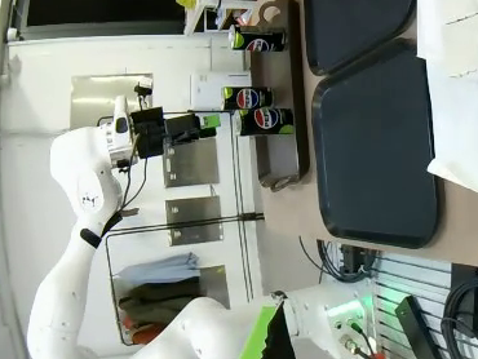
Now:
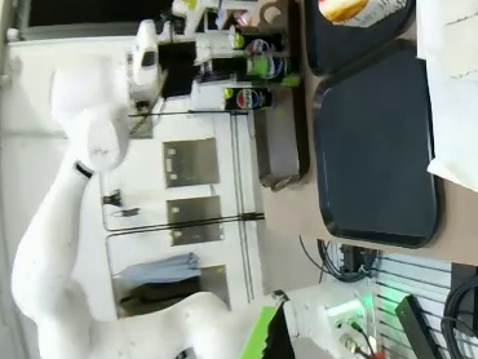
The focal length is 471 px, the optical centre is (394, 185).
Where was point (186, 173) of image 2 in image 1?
[186, 173]
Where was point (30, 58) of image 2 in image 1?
[29, 58]
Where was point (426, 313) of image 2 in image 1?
[426, 313]
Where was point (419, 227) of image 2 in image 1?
[418, 228]
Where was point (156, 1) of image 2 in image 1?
[156, 0]
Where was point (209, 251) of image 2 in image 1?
[209, 251]
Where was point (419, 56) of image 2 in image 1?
[418, 55]
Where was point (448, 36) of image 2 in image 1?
[448, 36]
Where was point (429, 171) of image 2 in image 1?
[429, 170]
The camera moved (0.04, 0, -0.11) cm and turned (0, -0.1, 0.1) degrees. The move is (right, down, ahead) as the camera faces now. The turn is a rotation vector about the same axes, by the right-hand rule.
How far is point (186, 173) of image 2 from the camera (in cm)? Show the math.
In image 1: (186, 173)
Lens distortion: too large to triangulate
Depth by eye ≈ 317.0 cm
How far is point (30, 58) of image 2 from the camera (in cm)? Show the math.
In image 1: (29, 58)
Lens distortion: too large to triangulate
Depth by eye ≈ 265.3 cm
